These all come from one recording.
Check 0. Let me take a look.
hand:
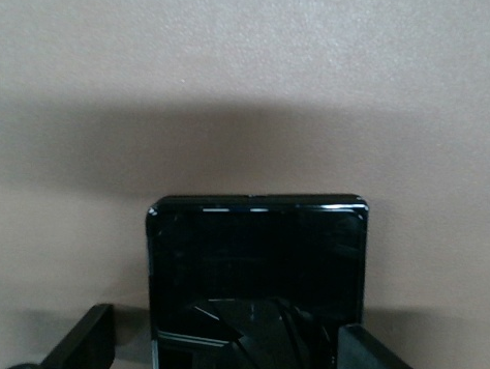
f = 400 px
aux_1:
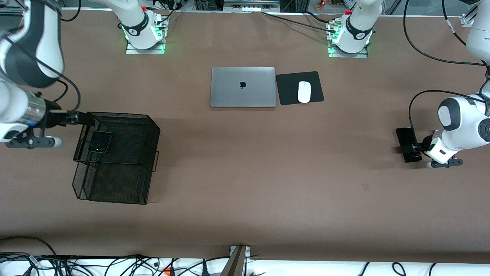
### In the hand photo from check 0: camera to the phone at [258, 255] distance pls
around 12.8 centimetres

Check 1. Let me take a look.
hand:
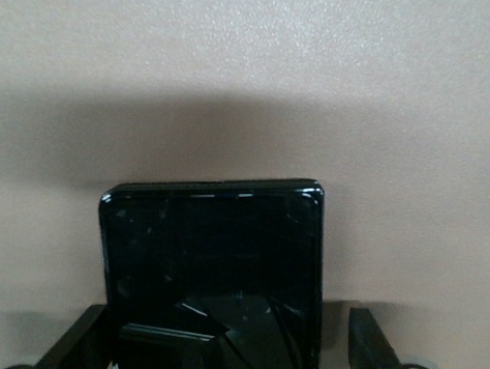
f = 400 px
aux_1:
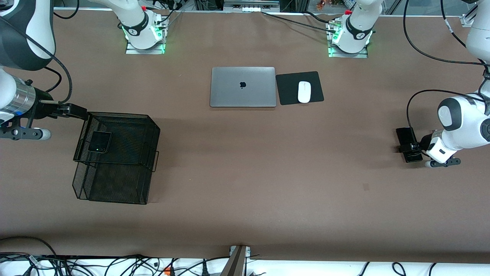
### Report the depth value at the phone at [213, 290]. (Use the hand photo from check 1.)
around 13.1 centimetres

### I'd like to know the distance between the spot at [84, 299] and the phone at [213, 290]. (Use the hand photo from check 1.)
around 4.7 centimetres

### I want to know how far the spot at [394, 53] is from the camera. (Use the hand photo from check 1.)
around 12.3 centimetres

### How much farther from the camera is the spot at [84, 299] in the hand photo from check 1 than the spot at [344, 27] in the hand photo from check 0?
2.1 centimetres

